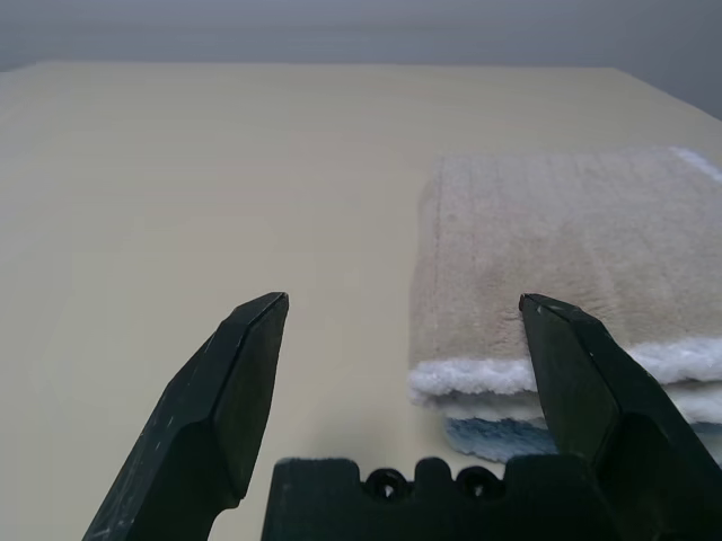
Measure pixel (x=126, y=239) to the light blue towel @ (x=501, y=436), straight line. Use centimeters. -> Roughly 26.7 cm in a straight line.
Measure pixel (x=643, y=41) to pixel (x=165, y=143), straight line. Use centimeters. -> Roughly 83.3 cm in a straight line.
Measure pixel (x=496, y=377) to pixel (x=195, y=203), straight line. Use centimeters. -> Roughly 29.6 cm in a straight line.
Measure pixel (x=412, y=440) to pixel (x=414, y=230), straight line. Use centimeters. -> Roughly 17.1 cm in a straight line.
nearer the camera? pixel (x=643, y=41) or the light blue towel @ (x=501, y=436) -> The light blue towel @ (x=501, y=436), it seems.
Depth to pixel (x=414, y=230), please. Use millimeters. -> Close to 310 mm.
